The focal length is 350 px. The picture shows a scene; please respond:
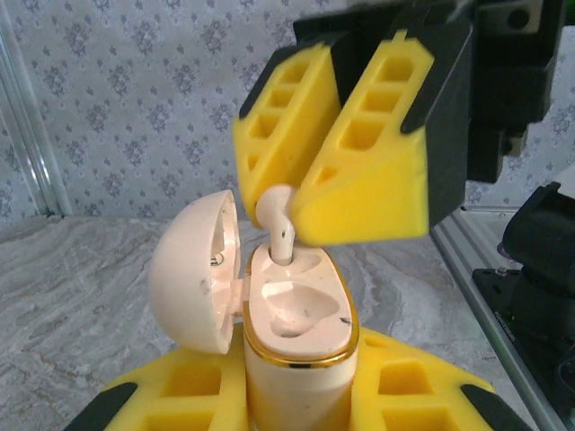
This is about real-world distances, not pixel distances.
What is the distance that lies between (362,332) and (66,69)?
704 mm

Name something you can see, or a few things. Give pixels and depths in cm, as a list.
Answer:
- peach charging case (302, 368): 6.1 cm

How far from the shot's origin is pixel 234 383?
0.068 metres

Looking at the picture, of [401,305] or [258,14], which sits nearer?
[401,305]

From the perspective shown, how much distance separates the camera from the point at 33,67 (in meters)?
0.600

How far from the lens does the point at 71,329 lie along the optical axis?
15.10 inches

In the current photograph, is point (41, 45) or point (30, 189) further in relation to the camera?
point (30, 189)

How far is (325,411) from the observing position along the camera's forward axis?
6.6cm

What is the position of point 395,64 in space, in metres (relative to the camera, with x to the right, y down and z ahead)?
(0.029, -0.040, 0.093)

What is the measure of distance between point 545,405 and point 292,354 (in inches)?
14.03

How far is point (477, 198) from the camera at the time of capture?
64.1 centimetres

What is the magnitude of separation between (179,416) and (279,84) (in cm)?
9.7

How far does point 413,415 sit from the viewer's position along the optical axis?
61 millimetres

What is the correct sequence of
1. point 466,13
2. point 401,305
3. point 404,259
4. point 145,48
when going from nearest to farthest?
point 466,13 → point 401,305 → point 404,259 → point 145,48

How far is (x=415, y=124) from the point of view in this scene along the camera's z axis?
82 mm

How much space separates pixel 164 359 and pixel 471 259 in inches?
20.43

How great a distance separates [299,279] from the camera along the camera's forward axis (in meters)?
0.076

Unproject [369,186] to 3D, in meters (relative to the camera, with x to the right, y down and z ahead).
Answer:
(0.020, -0.007, 0.084)
